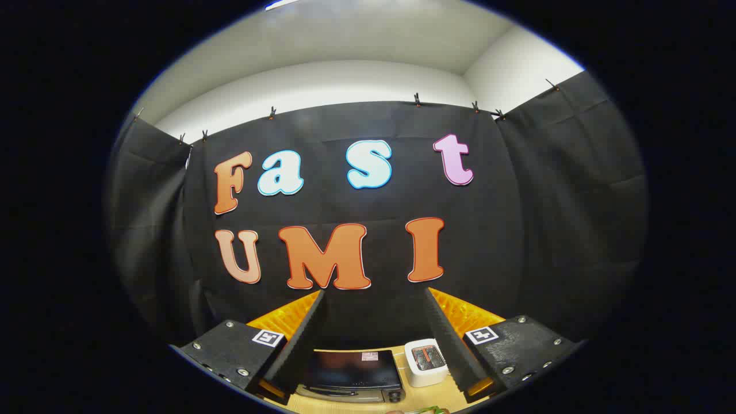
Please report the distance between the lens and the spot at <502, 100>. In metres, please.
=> 0.814 metres
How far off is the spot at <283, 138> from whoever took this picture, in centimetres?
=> 74.7 centimetres
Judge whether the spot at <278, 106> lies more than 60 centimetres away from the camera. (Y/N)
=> Y
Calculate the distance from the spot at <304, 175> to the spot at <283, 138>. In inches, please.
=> 10.9 inches
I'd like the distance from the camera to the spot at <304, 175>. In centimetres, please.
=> 71.0 centimetres
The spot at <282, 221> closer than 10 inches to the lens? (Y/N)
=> N
